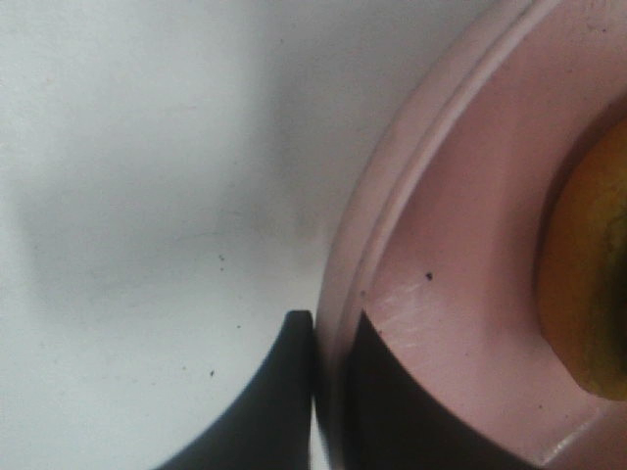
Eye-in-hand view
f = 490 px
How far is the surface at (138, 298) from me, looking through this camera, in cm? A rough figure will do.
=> The depth is 13 cm.
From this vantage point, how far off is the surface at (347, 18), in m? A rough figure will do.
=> I'd say 0.12 m.
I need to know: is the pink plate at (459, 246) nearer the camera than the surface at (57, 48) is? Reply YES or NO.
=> NO
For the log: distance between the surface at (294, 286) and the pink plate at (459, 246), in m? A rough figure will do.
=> It's about 0.05 m.
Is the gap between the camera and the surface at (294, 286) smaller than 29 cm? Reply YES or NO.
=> YES
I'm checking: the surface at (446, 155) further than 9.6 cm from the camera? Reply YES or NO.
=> YES
